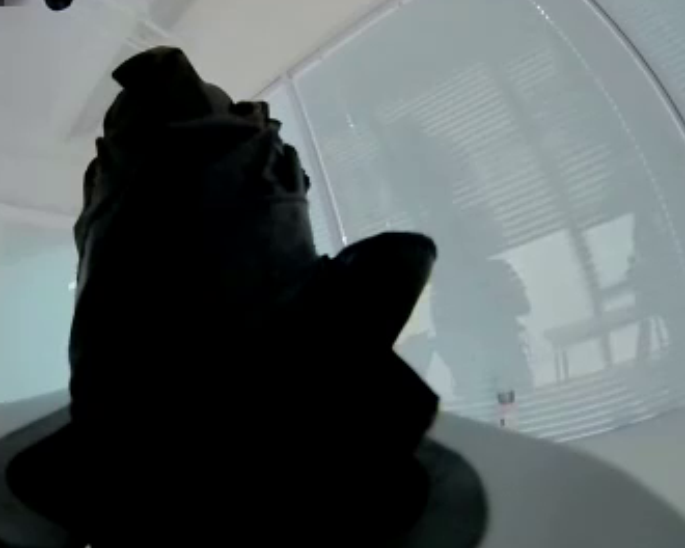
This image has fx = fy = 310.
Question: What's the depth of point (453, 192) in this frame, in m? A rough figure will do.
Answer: It's 0.95 m away.

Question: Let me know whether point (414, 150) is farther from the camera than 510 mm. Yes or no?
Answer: yes

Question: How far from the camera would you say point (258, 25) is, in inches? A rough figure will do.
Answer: 52 in from the camera.

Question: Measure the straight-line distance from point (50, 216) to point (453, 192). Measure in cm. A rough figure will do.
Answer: Somewhere around 271 cm.

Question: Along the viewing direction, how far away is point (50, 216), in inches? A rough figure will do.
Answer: Point (50, 216) sits about 68 in away.

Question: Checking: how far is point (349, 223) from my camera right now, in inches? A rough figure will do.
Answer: Close to 43 in.

